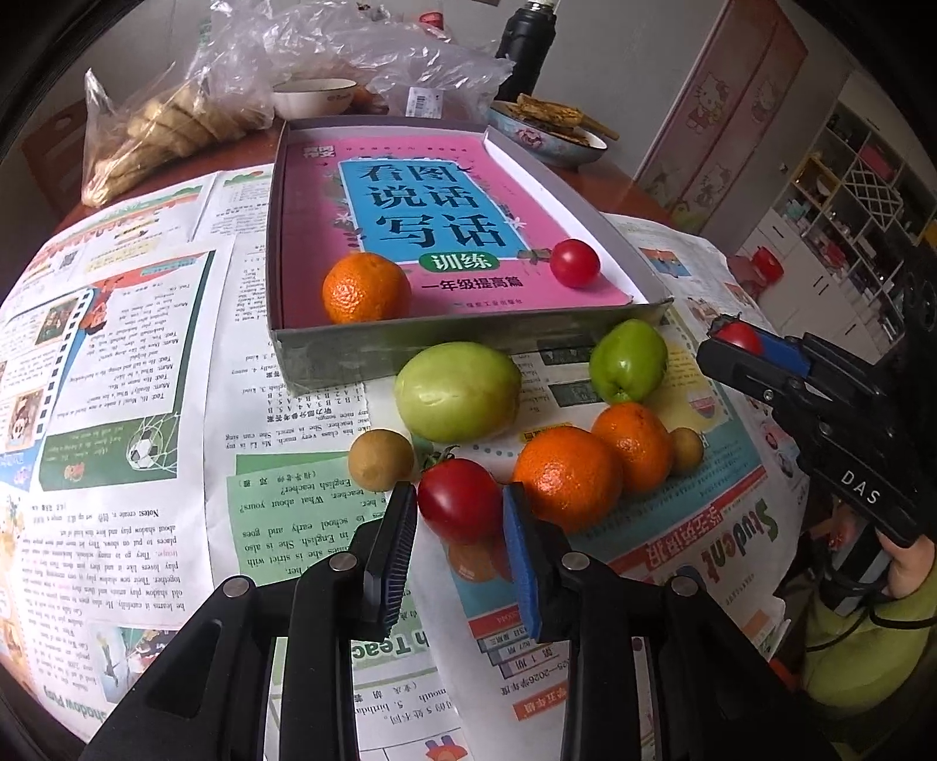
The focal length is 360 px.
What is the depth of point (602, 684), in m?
0.044
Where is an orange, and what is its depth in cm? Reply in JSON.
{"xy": [567, 471], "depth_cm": 12.0}
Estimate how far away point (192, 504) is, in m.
0.111
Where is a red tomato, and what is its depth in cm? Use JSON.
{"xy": [574, 260], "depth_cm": 20.0}
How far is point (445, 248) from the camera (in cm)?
21.4
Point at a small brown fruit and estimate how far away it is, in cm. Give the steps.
Pixel: (379, 455)
Endpoints: (348, 460), (413, 460)
Apparent size = 413 - 348 = 65 px
True size ≈ 2.4 cm
Distance = focal length × true size / apparent size = 360 × 2.4 / 65 = 13.3 cm
